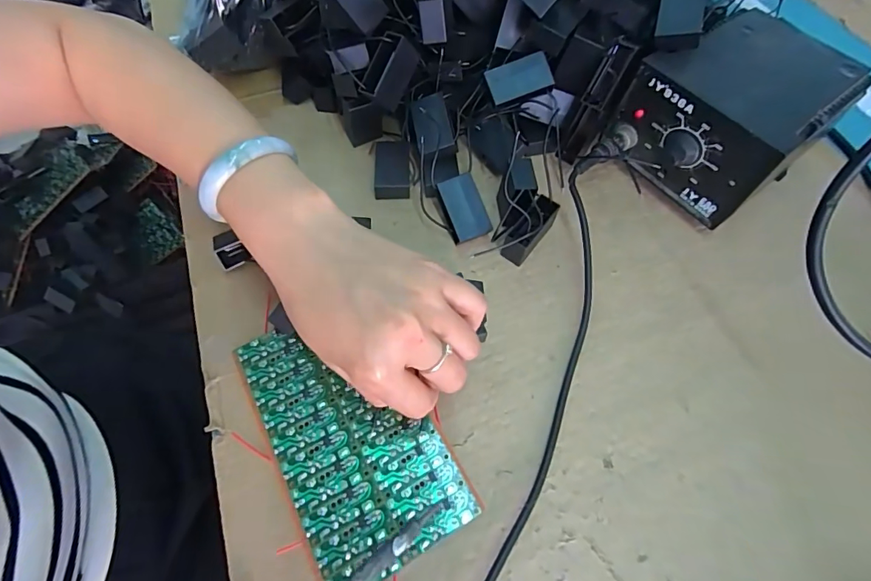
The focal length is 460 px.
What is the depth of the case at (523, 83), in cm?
35.3
